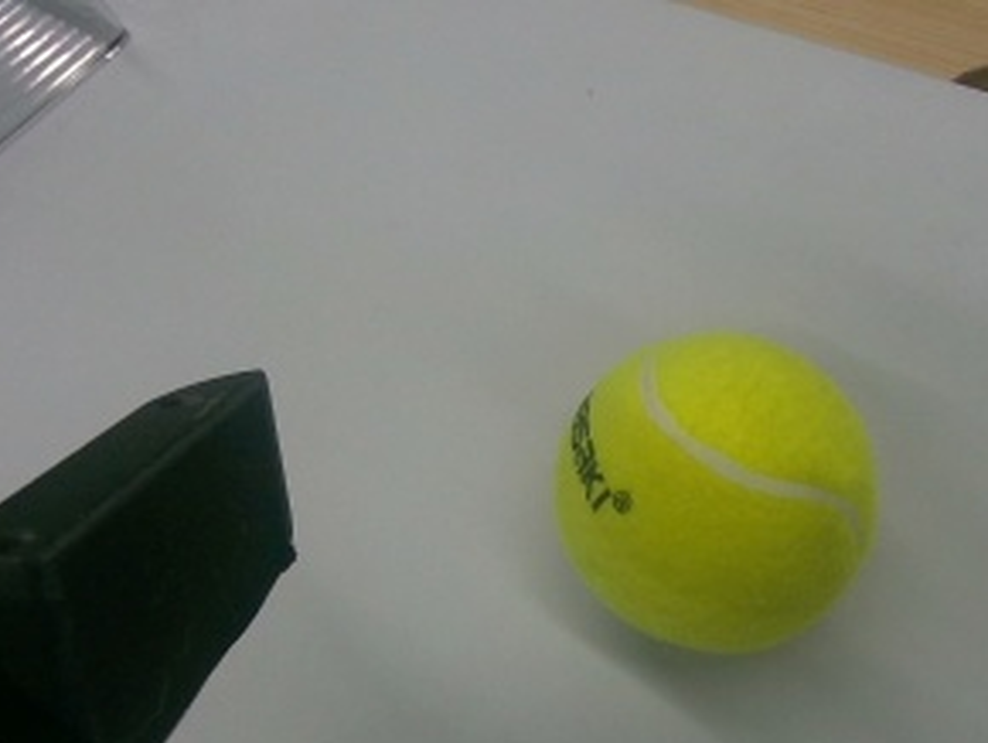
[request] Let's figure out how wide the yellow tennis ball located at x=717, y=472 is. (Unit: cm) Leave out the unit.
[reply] 6.0
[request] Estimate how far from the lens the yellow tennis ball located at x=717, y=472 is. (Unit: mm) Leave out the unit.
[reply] 127
